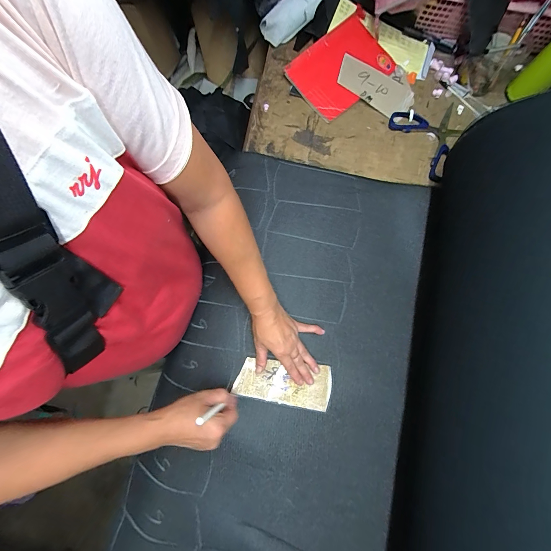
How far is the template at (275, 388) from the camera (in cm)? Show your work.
Opposite edges: (238, 373), (331, 391)
Actual span ~ 16.2 cm
Span in the image = sqrt((331 - 238)**2 + (391 - 373)**2) = 95 px
Focal length ~ 270 px
Distance = focal length * actual span / span in the image = 270 * 16.2 / 95 = 46.0 cm
